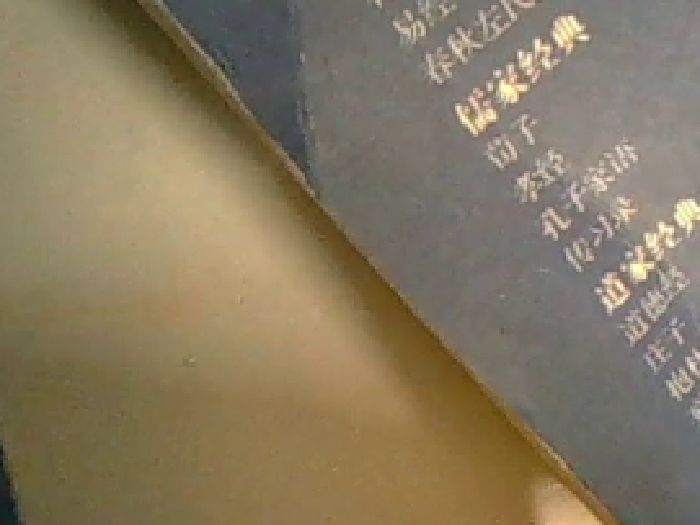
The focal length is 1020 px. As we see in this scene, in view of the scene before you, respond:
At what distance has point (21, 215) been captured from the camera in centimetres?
7.4

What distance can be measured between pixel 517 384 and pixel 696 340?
0.015m

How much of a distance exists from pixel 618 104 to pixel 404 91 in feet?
0.052

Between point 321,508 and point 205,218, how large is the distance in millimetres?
26

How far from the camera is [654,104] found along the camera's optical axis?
72mm

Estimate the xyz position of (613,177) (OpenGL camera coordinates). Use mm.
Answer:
(19, 6, -73)

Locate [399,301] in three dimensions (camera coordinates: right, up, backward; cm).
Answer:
(0.4, -0.3, -8.0)

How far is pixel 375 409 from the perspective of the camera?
0.083 meters

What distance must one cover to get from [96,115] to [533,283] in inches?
1.28

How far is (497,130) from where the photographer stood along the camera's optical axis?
0.233ft

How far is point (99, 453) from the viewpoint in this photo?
0.262ft

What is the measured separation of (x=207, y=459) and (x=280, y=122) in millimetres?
28

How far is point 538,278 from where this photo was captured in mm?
74

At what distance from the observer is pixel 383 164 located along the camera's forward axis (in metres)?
0.070

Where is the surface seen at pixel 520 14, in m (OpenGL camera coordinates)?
(0.012, 0.017, -0.069)

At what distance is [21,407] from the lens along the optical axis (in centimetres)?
7.8

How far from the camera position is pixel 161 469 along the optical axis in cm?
8.1
